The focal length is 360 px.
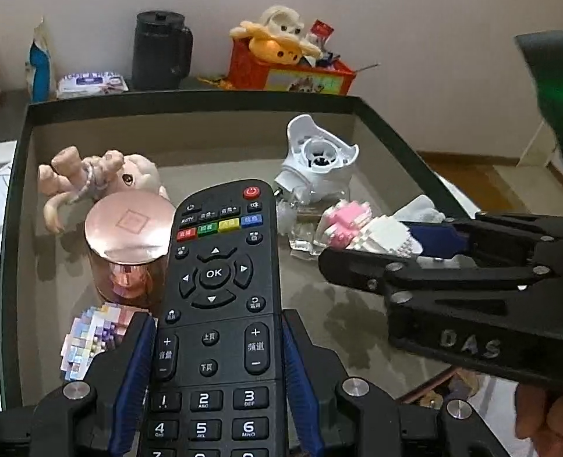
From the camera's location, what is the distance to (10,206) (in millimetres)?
134

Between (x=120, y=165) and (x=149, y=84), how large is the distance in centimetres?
82.4

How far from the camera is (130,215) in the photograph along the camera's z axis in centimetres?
15.4

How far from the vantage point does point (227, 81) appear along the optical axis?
1.045 metres

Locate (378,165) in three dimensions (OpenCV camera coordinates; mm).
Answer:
(86, -55, 306)

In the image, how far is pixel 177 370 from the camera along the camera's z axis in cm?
10.0

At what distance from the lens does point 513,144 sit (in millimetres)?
2354

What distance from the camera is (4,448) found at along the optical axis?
0.165ft

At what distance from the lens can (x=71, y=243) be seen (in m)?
0.188

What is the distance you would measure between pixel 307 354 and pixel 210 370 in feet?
0.096

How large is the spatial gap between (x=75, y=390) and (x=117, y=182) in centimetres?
14.1

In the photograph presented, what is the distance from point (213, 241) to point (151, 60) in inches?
34.17

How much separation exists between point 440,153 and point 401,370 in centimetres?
205.7

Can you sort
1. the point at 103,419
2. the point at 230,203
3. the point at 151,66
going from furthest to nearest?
the point at 151,66 → the point at 230,203 → the point at 103,419

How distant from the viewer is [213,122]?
0.864 feet

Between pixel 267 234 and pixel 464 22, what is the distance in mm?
1735

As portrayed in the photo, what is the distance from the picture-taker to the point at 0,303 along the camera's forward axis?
10.3 cm

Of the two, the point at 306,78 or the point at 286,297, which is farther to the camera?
the point at 306,78

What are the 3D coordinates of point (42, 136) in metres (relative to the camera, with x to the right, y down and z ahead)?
(-0.160, -0.065, 0.199)

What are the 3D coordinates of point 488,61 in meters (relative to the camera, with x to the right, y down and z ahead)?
(1.166, -0.868, 1.552)

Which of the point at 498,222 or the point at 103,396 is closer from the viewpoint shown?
the point at 103,396

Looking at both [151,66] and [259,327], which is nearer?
[259,327]

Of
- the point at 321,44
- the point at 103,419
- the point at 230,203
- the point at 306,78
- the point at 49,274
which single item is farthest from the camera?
the point at 321,44
